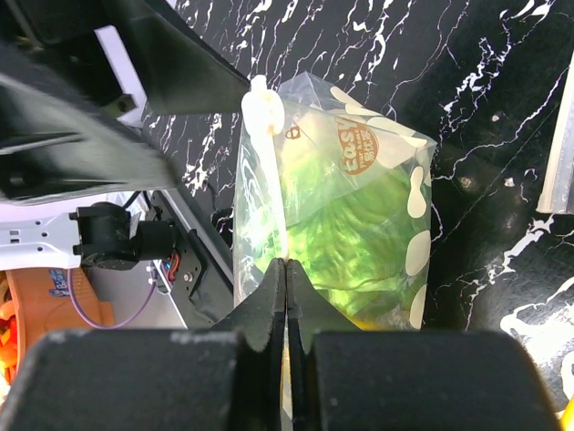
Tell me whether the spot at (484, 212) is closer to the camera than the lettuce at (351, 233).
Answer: no
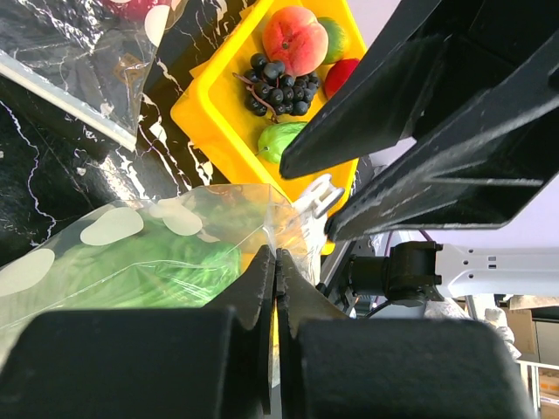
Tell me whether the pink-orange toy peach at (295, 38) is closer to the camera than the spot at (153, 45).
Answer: no
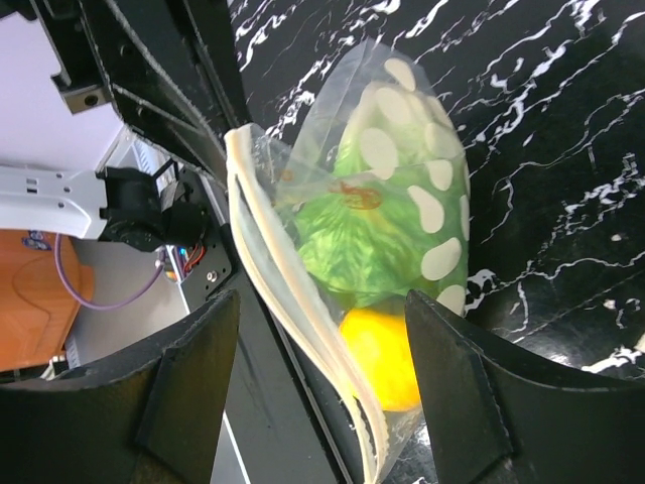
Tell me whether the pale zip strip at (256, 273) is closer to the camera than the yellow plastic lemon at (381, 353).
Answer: yes
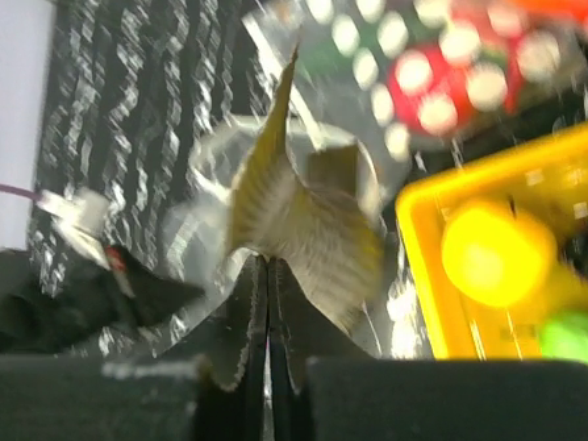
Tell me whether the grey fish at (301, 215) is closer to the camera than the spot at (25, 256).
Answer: yes
